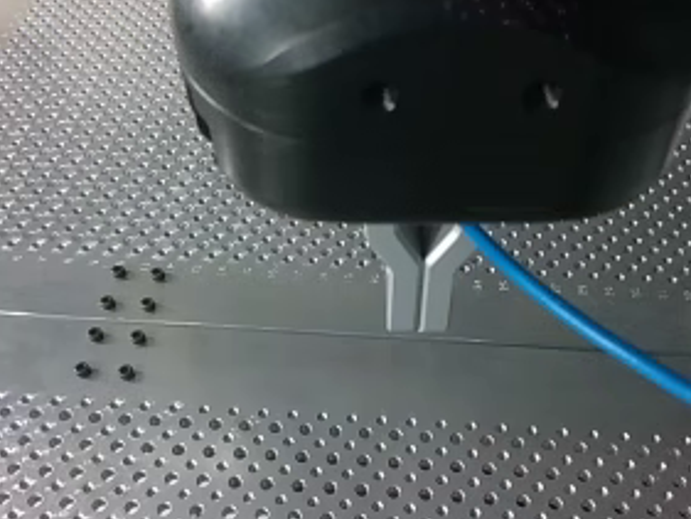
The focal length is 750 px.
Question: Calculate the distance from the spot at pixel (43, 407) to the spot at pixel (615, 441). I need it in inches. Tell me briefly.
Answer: About 15.1 inches, straight-line.

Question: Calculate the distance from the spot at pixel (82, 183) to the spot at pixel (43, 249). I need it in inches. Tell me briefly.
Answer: About 3.1 inches, straight-line.

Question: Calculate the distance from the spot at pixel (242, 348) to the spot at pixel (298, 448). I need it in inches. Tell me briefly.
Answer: About 3.6 inches, straight-line.

